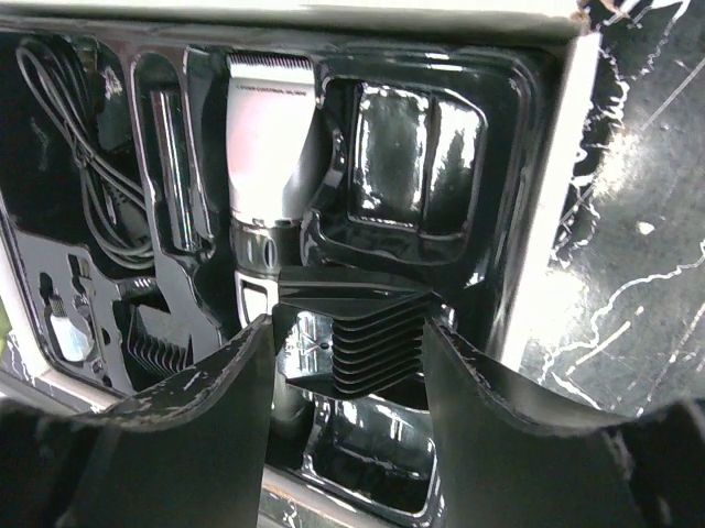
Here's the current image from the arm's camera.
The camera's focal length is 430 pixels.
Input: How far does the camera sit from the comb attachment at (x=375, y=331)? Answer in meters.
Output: 0.13 meters
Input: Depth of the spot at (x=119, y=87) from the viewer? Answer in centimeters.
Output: 18 centimeters
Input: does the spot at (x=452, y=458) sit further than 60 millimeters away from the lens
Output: yes
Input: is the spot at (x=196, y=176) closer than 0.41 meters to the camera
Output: yes
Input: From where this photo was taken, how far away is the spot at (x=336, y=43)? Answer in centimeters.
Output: 13 centimeters
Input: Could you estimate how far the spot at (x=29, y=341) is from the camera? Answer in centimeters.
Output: 26 centimeters
